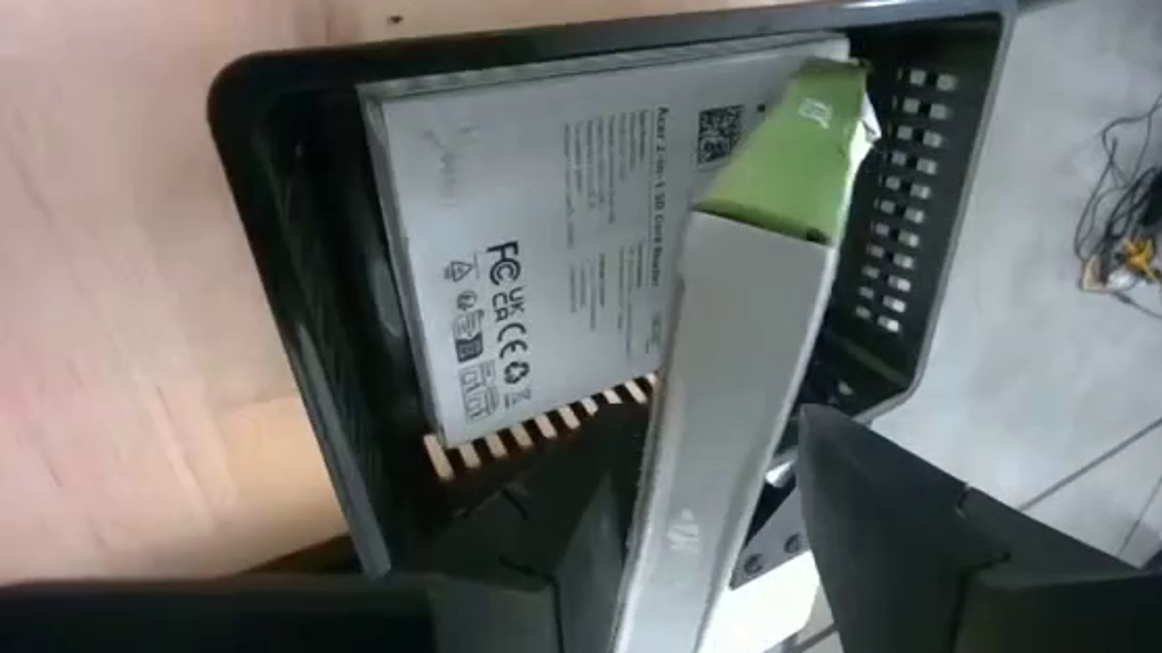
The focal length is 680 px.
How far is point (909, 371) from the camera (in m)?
0.21
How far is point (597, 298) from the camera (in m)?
0.16
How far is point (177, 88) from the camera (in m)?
0.12
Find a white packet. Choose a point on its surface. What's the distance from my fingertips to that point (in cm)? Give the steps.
Where the fingertips would meet: pixel (727, 439), depth ≈ 10.9 cm
White packet: pixel (716, 433), depth ≈ 8.0 cm
Ahead = object depth − fingertip depth = 8.0 − 10.9 = -2.9 cm
Right of the fingertips ≈ -0.4 cm
Down from the fingertips ≈ -0.6 cm
Total distance = √(ahead² + right² + down²) = √((-2.9)² + (-0.4)² + (-0.6)²) = 3.0 cm
